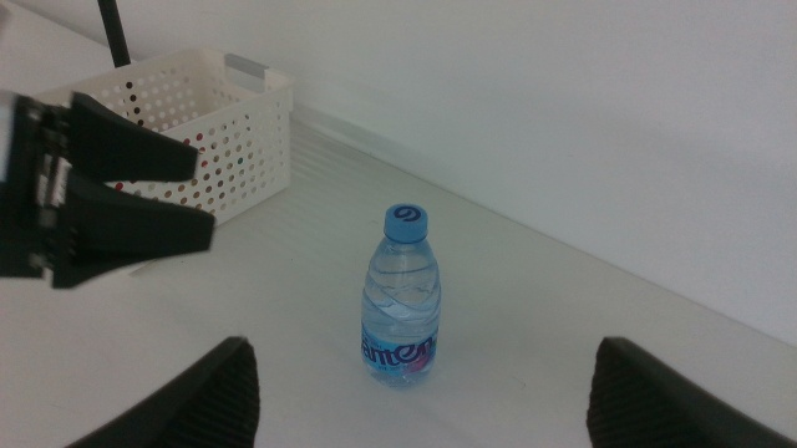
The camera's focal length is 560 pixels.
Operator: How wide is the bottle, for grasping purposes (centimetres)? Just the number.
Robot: 6.1
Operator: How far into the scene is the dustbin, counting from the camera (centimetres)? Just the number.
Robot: 61.3
